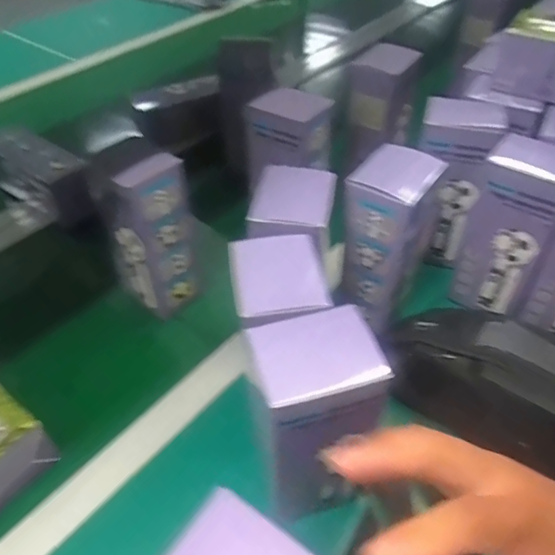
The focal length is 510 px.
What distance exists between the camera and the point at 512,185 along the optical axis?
48.3 centimetres

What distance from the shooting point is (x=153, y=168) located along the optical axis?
49.5 centimetres

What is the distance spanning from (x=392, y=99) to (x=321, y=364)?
0.464 m

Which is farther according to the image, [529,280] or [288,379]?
[529,280]

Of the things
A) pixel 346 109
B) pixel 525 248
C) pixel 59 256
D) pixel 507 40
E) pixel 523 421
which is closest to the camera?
pixel 523 421

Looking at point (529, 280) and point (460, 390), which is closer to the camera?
point (460, 390)

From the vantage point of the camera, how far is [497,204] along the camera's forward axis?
0.506m

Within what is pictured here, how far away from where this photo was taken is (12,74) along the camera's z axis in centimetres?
139.5

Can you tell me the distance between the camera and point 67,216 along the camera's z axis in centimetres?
72.7

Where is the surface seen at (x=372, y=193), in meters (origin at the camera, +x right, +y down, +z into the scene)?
(0.085, -0.075, 0.456)

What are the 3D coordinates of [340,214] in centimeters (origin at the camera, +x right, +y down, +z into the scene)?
(6.3, -6.3, 50.9)

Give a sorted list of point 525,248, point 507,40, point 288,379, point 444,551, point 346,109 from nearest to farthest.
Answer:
point 444,551
point 288,379
point 525,248
point 507,40
point 346,109

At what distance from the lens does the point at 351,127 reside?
2.293 feet

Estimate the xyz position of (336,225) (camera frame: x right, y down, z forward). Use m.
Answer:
(0.061, -0.054, 0.523)

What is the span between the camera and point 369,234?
48.5 cm

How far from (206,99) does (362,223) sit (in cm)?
38.8

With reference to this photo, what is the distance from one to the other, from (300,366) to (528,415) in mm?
226

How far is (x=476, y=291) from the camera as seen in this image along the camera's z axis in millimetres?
589

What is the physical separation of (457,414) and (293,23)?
1320 millimetres

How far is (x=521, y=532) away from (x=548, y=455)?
8.22 inches

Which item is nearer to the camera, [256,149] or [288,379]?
[288,379]

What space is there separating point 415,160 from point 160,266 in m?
0.288

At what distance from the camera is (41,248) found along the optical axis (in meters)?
0.860
